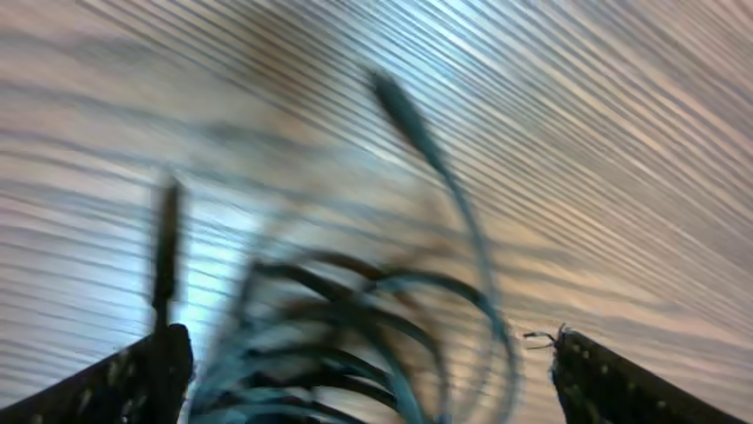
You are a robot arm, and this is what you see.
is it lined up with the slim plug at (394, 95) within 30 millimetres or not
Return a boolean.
false
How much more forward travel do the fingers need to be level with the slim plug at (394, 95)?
6.9 centimetres
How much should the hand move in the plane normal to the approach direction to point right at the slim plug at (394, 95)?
right by 0.7 centimetres; up by 5.0 centimetres
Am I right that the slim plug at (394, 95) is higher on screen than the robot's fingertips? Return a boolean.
true
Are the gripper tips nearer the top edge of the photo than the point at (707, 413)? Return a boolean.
true
